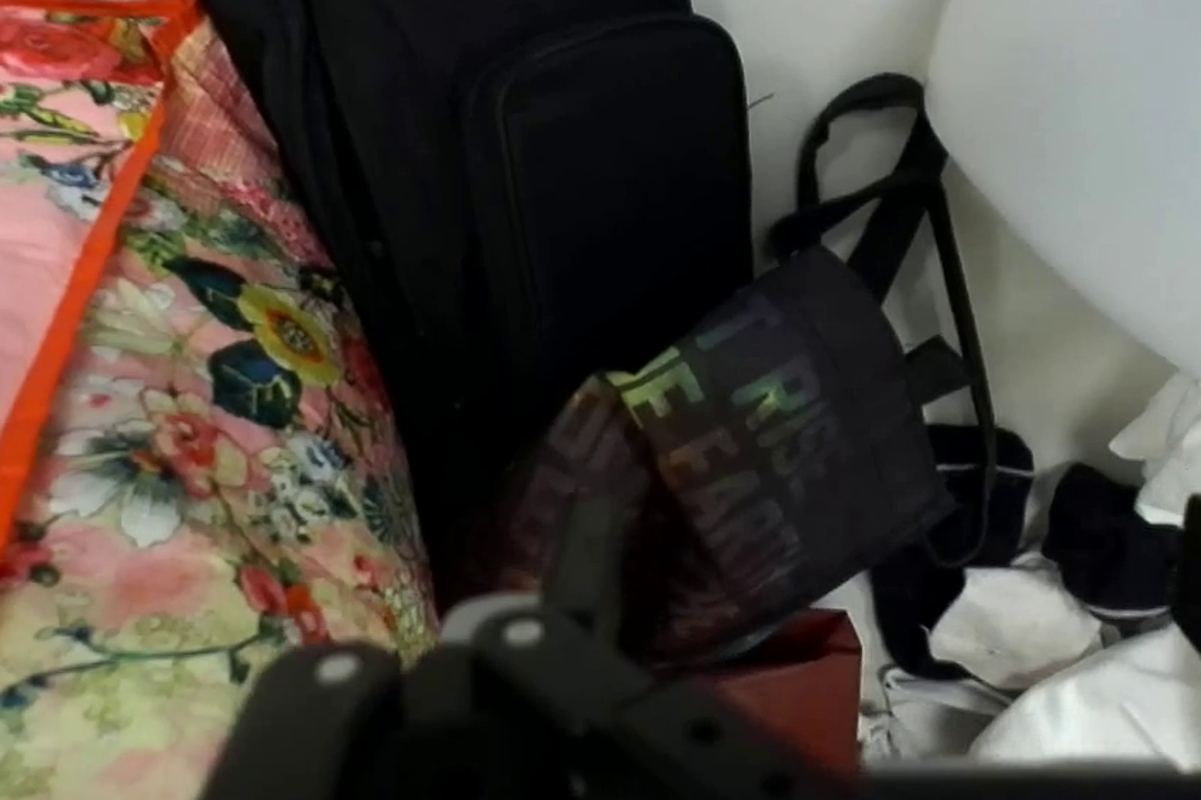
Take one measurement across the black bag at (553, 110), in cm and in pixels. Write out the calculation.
Physical size ≈ 16.9 cm
Endpoints: (311, 218), (725, 35)
Apparent size = √((725 - 311)² + (218 - 35)²) = 453 px
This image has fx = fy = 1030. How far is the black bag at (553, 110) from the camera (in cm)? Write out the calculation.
Depth = focal length × physical size / apparent size = 1030 × 16.9 / 453 = 38.4 cm
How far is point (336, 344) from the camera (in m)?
0.382
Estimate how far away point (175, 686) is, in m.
0.246
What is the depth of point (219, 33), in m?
0.396
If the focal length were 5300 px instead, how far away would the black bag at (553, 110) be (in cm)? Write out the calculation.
Depth = focal length × physical size / apparent size = 5300 × 16.9 / 453 = 197.7 cm
